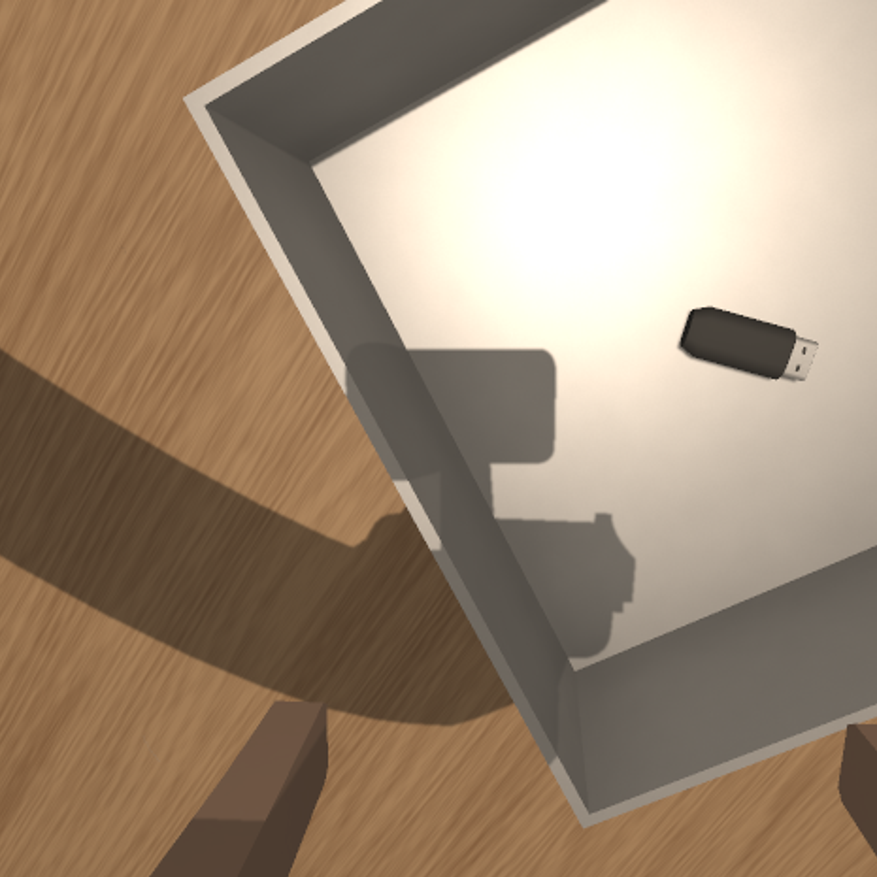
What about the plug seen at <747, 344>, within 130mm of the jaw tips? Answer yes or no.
no
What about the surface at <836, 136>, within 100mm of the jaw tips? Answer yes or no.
no
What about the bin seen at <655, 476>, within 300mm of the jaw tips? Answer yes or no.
yes
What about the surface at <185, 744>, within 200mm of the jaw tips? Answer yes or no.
no
